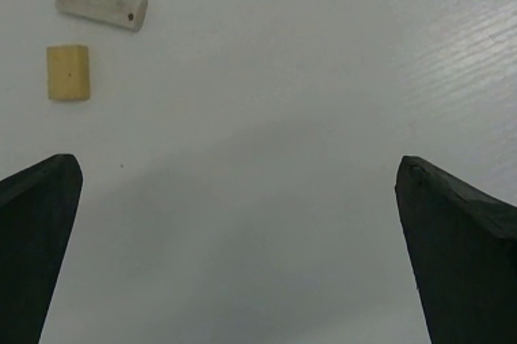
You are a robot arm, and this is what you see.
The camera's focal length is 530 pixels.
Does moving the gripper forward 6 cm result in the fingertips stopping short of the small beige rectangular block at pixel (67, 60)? Yes.
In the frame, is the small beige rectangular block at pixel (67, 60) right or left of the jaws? Left.
